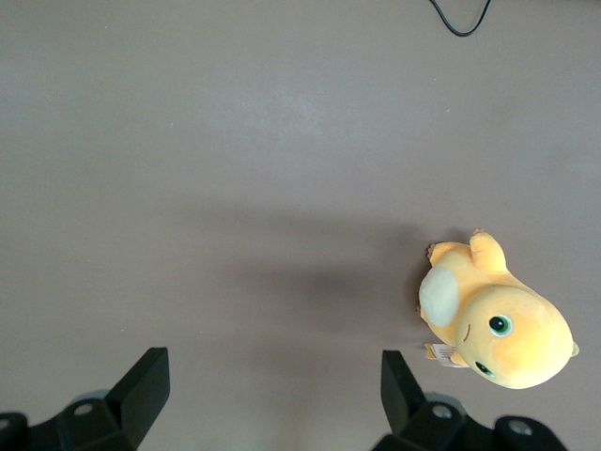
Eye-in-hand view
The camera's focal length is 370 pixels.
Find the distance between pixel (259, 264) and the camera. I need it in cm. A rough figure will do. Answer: 59 centimetres
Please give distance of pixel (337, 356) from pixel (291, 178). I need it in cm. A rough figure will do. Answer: 31 centimetres
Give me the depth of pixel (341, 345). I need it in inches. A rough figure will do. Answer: 24 inches
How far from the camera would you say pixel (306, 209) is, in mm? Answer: 569 millimetres
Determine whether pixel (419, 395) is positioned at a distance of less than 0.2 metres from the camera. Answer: yep
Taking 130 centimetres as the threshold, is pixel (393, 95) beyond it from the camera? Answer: nope
